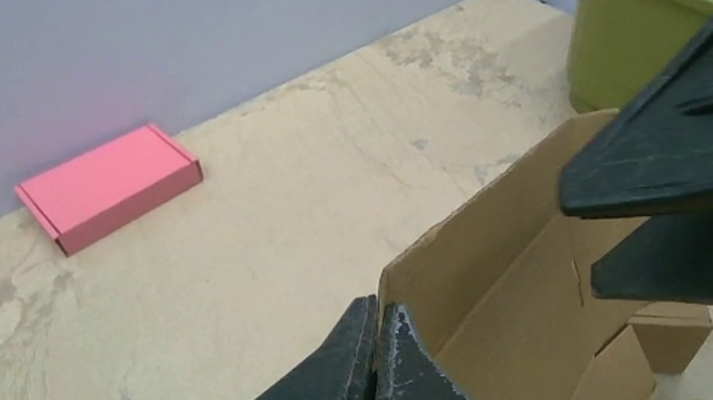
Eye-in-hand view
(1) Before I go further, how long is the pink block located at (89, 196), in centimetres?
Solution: 12.8 centimetres.
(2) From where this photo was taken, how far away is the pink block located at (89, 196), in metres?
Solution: 0.476 metres.
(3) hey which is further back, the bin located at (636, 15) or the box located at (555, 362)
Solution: The bin.
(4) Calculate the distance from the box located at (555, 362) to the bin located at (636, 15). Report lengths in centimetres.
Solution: 34.4 centimetres.
